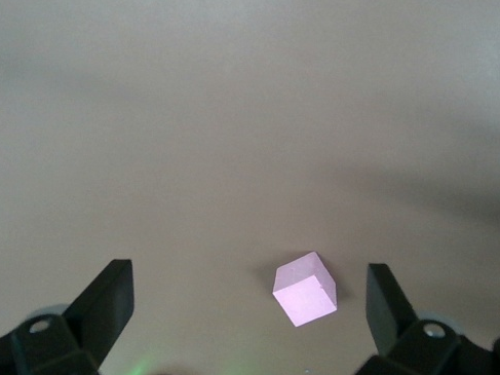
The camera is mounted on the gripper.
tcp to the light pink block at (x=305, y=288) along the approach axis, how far 33.6 centimetres
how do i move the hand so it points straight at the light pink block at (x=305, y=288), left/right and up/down Right: 4.9 centimetres and down: 16.8 centimetres
